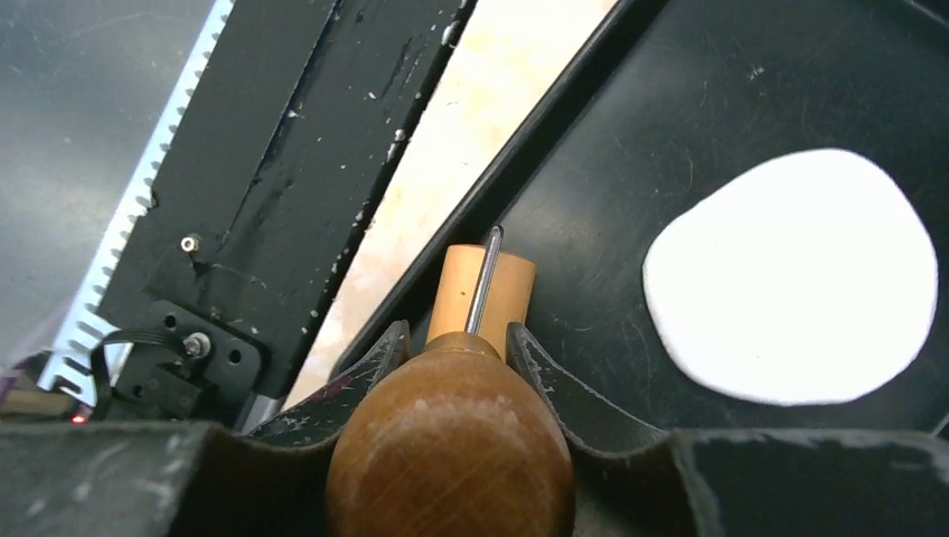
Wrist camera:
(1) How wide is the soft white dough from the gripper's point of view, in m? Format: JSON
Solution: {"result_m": 0.122}
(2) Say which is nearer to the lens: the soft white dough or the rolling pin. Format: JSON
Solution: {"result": "rolling pin"}
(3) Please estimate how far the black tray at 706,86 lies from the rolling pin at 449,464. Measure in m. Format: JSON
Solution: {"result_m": 0.234}
